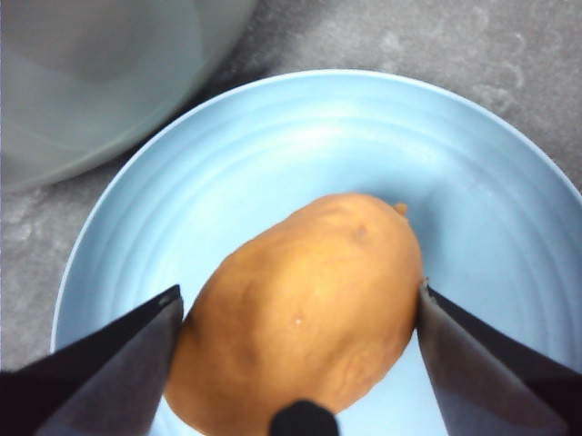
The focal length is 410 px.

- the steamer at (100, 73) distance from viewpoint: 143 mm.
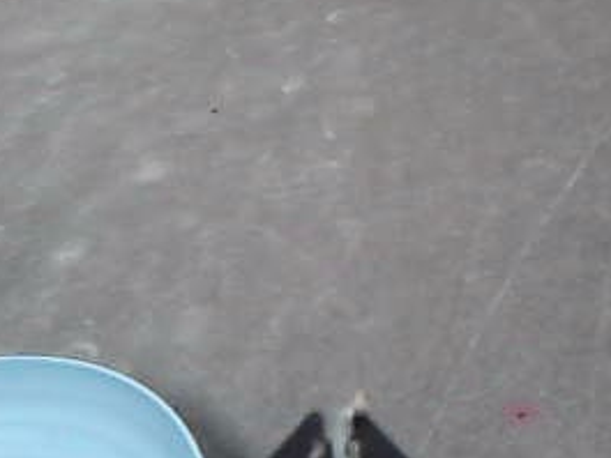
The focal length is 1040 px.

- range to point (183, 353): 357 mm.
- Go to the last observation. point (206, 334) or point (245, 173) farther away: Point (245, 173).
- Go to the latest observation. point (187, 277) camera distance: 394 mm.
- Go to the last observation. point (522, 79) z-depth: 456 mm.
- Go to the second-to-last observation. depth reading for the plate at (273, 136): 172 mm.
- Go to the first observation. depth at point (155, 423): 162 mm.
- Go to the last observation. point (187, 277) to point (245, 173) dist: 73 mm.
